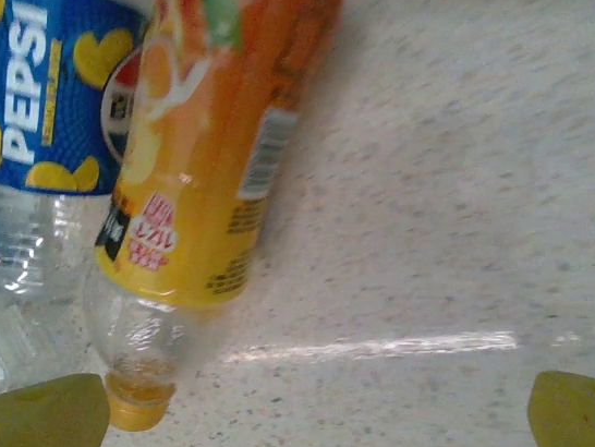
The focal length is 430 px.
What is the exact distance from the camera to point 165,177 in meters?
0.14

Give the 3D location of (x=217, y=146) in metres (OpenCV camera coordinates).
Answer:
(-0.026, -0.025, 0.141)

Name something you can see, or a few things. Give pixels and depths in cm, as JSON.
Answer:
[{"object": "Pepsi bottle", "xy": [25, 155], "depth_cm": 16.0}]

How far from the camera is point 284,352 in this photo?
8.28 inches

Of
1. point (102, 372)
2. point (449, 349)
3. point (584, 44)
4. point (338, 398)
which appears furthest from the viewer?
point (102, 372)

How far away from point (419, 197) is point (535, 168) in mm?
46

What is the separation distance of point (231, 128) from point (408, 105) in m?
0.08

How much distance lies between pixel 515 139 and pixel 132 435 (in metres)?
0.26

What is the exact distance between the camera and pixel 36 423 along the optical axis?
7.1 centimetres

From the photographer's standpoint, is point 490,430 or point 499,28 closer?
point 499,28

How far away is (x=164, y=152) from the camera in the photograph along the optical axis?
0.14 m

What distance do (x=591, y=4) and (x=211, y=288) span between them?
17.0 cm

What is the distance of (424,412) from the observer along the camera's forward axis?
19.5cm

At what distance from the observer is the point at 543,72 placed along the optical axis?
0.16 metres

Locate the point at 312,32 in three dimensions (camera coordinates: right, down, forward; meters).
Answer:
(0.005, -0.062, 0.138)

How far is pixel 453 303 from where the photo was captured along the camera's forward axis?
0.600 feet

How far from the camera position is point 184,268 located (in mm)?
152

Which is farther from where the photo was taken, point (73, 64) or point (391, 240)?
point (391, 240)
